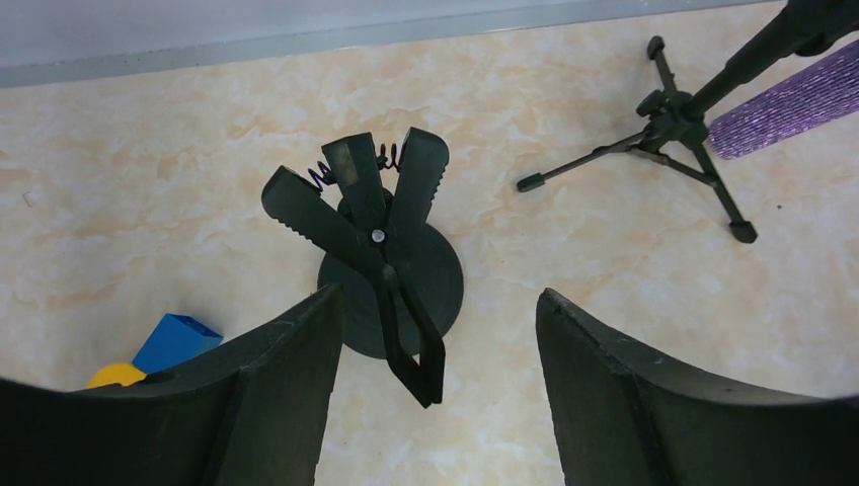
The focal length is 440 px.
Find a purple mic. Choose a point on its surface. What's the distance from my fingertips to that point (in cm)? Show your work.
Where the fingertips would meet: at (436, 300), depth ≈ 14.9 cm
Purple mic: at (812, 98), depth ≈ 27.3 cm
Forward = object depth - fingertip depth = 27.3 - 14.9 = 12.4 cm
Right of the fingertips ≈ 23.8 cm
Down from the fingertips ≈ -11.1 cm
Straight-line distance = √(forward² + right² + down²) = √(12.4² + 23.8² + (-11.1)²) = 29.0 cm
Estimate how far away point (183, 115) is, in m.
0.361
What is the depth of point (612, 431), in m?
0.082
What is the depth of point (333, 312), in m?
0.132
